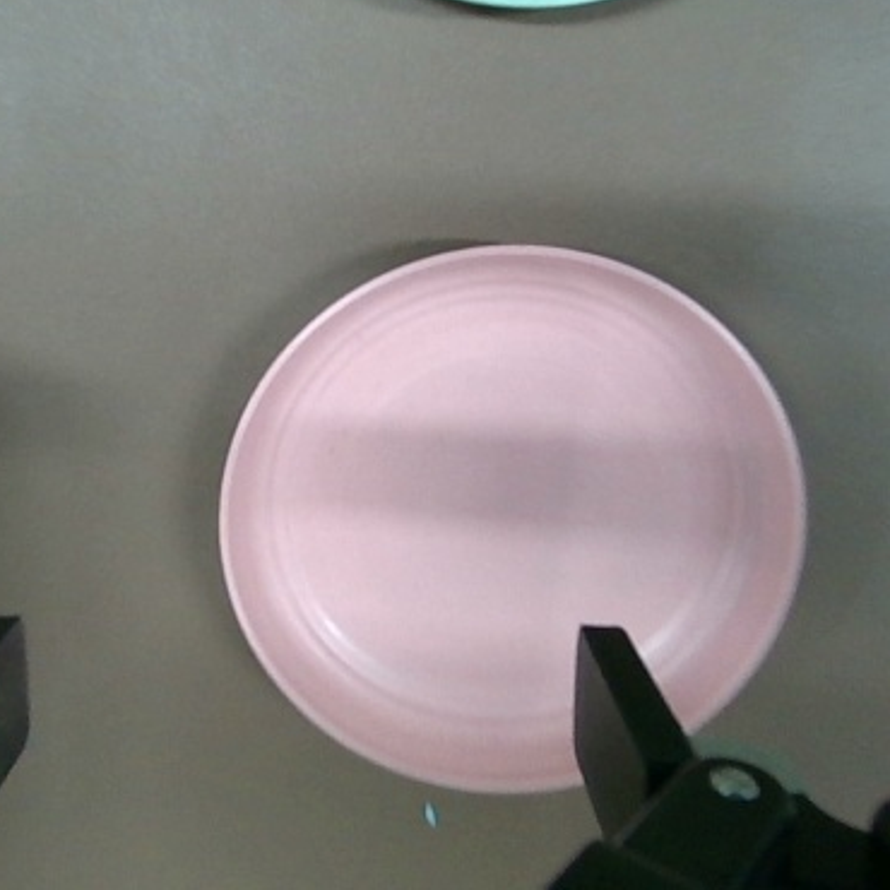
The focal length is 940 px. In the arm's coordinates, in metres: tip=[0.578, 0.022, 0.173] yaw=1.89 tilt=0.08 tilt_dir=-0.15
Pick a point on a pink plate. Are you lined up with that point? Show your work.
Pink plate: pixel (515, 446)
Where the gripper would land: (349, 422)
Error right in the picture ~ 0.060 m
Error up in the picture ~ -0.010 m
Picture right, in the arm's axes = (cos(yaw), sin(yaw)) = (cos(1.89), sin(1.89)) = (-0.314, 0.949)
Picture up, in the arm's axes = (-sin(yaw), cos(yaw)) = (-0.949, -0.314)
Move = error right * picture right + error up * picture up = 0.060 * (-0.314, 0.949) + (-0.010) * (-0.949, -0.314) = (-0.009, 0.060) m
Target = tip + move = (0.578, 0.022) + (-0.009, 0.060) = (0.569, 0.082) m
Distance to move = sqrt((-0.009)**2 + 0.060**2) = 0.061 m
Lined up (within 0.02 m)? 0.061 >= 0.02, so no
